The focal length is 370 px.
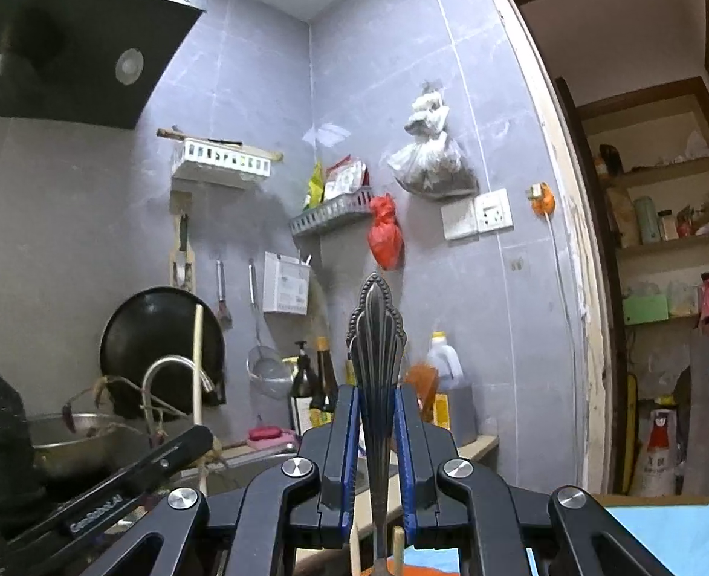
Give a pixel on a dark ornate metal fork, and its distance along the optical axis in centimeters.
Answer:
(376, 344), 12.3 centimeters

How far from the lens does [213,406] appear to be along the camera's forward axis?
2.759ft

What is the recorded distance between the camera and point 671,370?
1.298 meters

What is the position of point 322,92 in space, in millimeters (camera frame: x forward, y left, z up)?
(1213, 122, 710)

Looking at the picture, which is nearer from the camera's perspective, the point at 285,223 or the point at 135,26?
the point at 135,26

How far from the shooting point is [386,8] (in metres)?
1.007

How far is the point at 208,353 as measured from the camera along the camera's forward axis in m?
0.823

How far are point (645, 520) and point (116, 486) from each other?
474 mm

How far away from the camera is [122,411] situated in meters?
0.662

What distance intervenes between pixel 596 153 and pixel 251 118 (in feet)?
5.873

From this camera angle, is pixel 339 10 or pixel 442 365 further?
pixel 339 10

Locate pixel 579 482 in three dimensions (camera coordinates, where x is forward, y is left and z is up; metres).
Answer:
(0.602, -0.475, -0.412)

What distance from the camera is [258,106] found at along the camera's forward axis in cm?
108.0

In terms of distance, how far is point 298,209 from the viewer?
1.143m

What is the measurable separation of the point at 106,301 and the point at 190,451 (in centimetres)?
69.4

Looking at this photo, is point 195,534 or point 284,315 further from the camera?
point 284,315

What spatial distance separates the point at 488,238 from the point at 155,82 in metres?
0.820

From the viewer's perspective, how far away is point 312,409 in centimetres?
85.0
